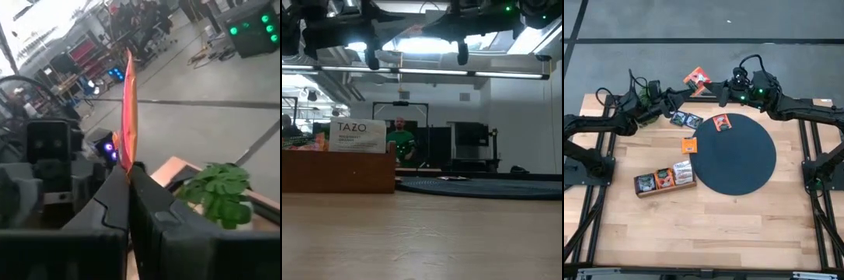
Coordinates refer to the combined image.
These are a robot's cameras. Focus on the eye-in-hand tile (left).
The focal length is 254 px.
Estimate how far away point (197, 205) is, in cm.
43.0
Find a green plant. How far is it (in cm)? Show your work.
Location: (219, 191)
Edges: (197, 174), (252, 212)
Span in the image = sqrt((252 - 197)^2 + (212 - 174)^2) = 67 px
Physical span ≈ 9.9 cm
Distance from the camera = focal length * physical span / span in the image = 254 * 9.9 / 67 = 37.5 cm
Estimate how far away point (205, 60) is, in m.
3.951
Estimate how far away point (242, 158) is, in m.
1.815
